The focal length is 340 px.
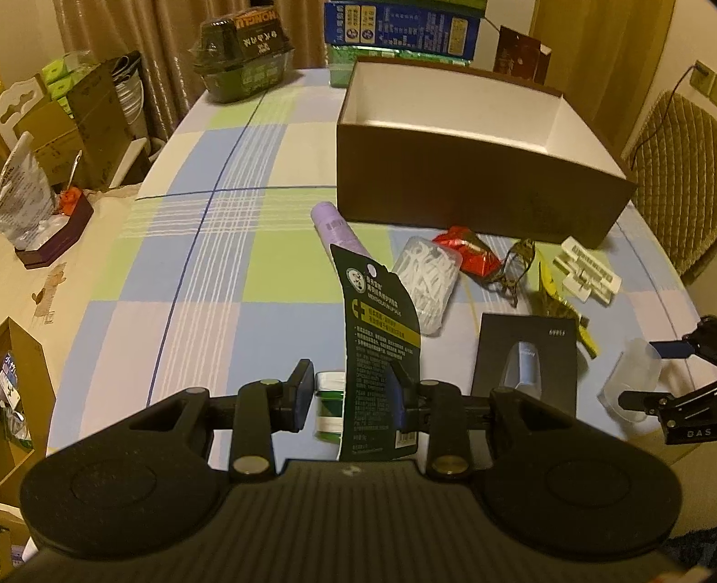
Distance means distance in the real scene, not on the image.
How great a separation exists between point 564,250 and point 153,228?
0.49 m

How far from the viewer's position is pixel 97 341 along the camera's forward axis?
0.27m

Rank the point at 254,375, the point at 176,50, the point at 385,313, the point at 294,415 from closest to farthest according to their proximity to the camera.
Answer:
1. the point at 294,415
2. the point at 385,313
3. the point at 254,375
4. the point at 176,50

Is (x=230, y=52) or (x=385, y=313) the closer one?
(x=385, y=313)

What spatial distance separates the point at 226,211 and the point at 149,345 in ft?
0.62

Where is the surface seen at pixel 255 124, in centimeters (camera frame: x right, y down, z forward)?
(-17.3, -28.1, 50.6)

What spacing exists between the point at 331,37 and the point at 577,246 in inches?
21.05

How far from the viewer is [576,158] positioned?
394 mm

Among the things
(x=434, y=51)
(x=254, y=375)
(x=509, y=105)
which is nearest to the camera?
(x=254, y=375)

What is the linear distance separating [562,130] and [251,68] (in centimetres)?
55.2

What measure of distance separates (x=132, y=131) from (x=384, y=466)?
1665 millimetres

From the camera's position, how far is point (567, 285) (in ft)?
1.09

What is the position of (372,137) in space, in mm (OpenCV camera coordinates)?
(13, -136, 281)

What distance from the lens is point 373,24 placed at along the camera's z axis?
464 millimetres

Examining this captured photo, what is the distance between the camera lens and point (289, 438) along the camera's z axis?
0.24 m

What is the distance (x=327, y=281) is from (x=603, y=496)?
301 mm

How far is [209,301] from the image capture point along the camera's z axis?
0.31 metres

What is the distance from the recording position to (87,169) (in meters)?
0.80

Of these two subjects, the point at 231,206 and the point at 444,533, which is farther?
the point at 231,206

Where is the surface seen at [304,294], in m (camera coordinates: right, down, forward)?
(-0.051, 0.003, 0.318)

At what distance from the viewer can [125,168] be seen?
1.02 m

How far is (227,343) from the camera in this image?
0.929 ft

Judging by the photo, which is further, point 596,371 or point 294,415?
point 596,371
